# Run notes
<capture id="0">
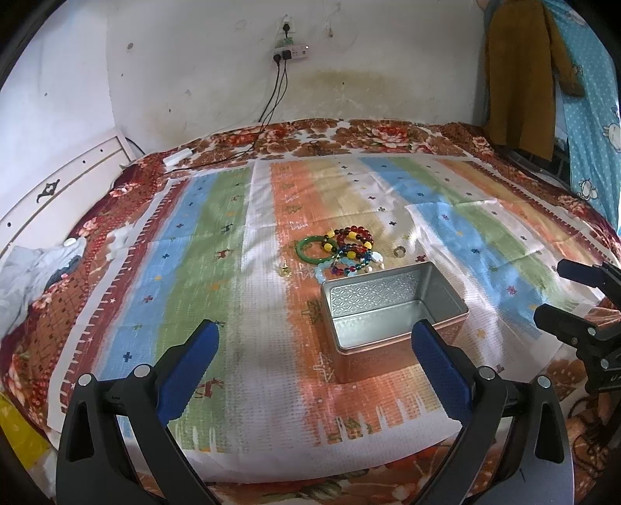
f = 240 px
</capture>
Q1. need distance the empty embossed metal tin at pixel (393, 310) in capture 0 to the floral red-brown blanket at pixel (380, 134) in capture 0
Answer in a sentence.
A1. I get 947mm.

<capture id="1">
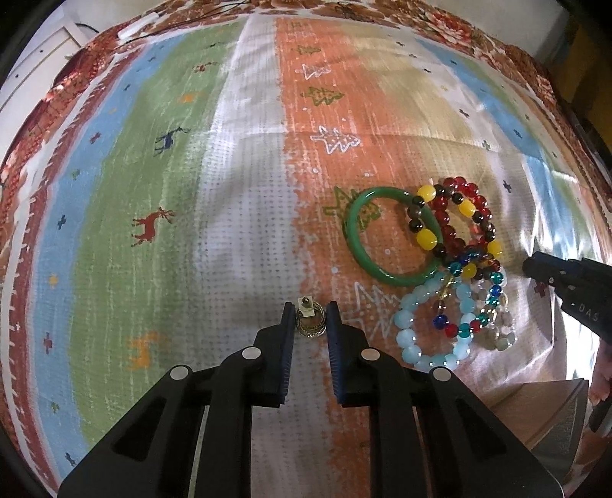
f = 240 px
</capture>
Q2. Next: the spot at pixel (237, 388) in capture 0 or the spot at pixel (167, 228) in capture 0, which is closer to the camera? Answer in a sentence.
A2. The spot at pixel (237, 388) in capture 0 is nearer.

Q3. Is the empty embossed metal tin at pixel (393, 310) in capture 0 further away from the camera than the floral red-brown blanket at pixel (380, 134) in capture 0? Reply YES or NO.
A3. NO

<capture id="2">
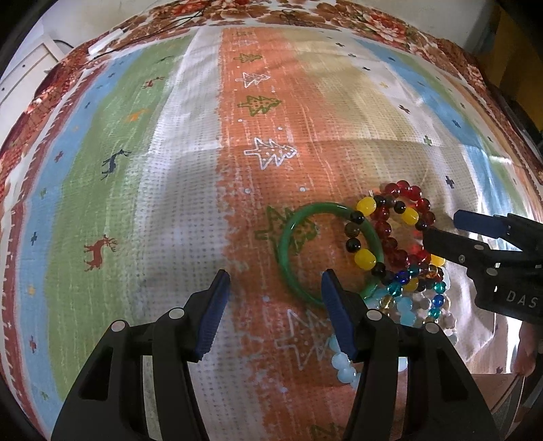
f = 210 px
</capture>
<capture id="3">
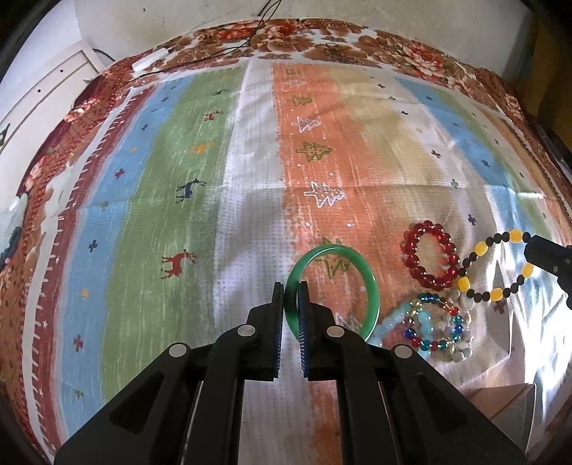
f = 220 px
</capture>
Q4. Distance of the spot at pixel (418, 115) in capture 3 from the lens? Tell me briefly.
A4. Looks like 316mm.

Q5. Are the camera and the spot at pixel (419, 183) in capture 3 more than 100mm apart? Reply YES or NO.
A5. YES

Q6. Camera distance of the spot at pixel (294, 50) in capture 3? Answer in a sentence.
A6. I'd say 465mm.

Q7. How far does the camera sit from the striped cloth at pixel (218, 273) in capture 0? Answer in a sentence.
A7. The depth is 369mm.

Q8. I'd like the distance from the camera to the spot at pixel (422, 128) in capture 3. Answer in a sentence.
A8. It's roughly 294mm from the lens.

